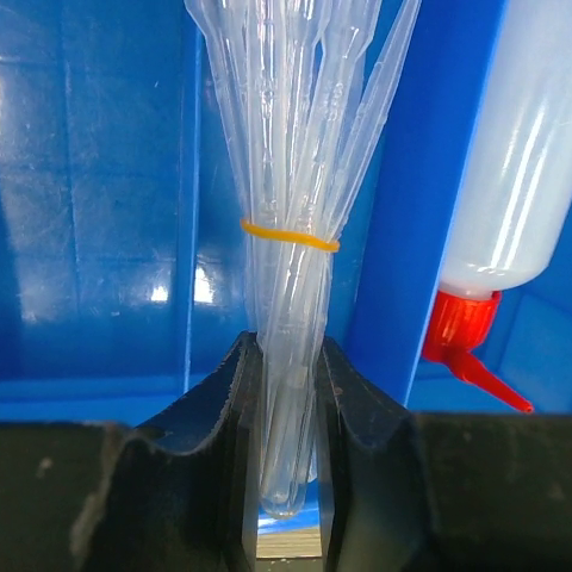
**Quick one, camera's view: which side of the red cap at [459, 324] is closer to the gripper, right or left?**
left

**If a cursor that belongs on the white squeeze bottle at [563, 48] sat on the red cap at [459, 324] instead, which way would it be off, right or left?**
left

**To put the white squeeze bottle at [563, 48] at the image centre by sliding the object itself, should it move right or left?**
left

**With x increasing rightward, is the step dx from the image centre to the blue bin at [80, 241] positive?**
no

